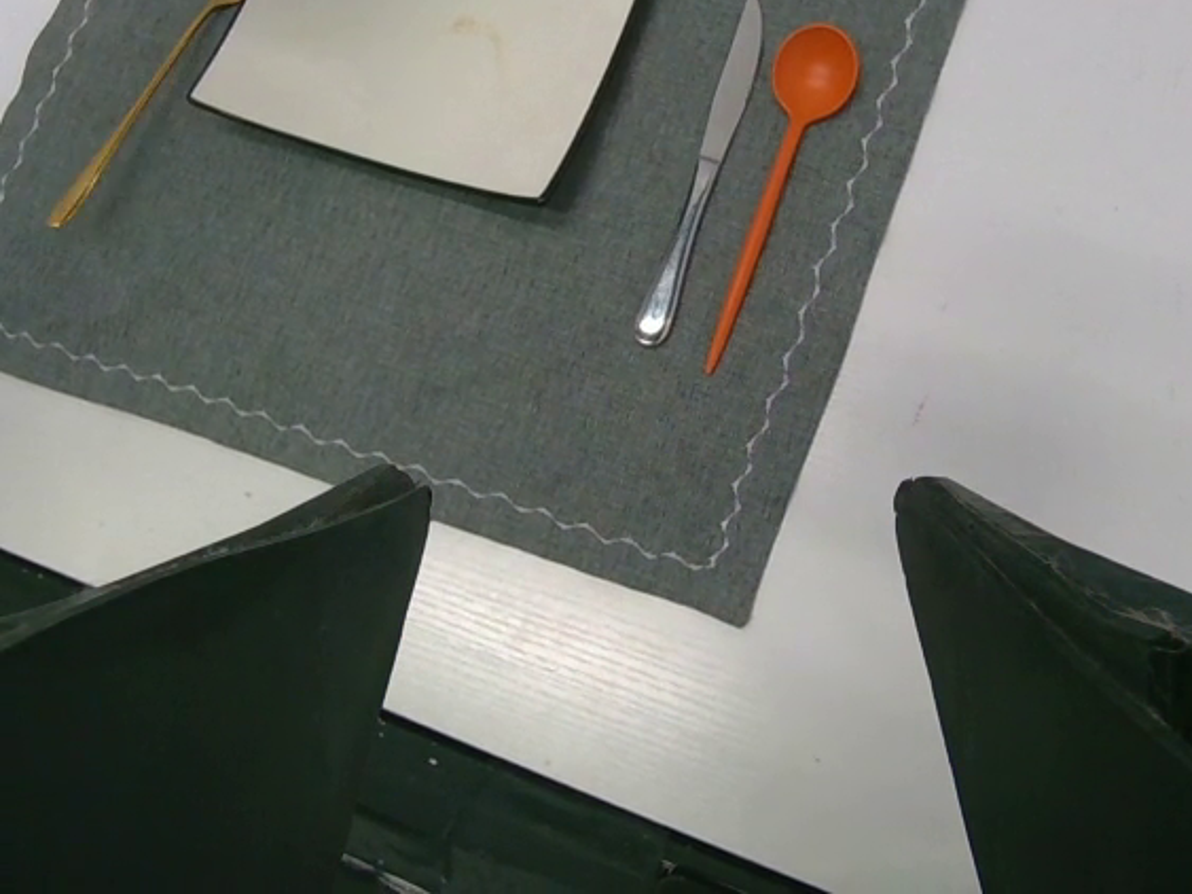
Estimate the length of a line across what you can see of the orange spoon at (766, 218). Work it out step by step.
Actual size ≈ 17.3 cm
Opposite edges: (717, 368), (831, 26)
Size in pixels = sqrt((831 - 717)^2 + (368 - 26)^2) = 360 px
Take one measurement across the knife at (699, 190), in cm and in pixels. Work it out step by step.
Actual size ≈ 18.0 cm
Opposite edges: (646, 346), (761, 11)
Size in pixels = sqrt((761 - 646)^2 + (346 - 11)^2) = 354 px
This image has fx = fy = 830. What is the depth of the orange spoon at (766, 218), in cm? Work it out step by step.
Depth = focal length * actual size / size in pixels = 830 * 17.3 / 360 = 39.9 cm
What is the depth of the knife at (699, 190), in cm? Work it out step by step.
Depth = focal length * actual size / size in pixels = 830 * 18.0 / 354 = 42.2 cm
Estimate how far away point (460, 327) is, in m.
0.41
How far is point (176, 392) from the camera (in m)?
0.43
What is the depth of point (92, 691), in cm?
6.4
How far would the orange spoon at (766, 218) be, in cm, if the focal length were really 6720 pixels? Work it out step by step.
Depth = focal length * actual size / size in pixels = 6720 * 17.3 / 360 = 322.9 cm
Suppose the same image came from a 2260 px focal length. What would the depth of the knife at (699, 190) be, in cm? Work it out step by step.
Depth = focal length * actual size / size in pixels = 2260 * 18.0 / 354 = 114.9 cm
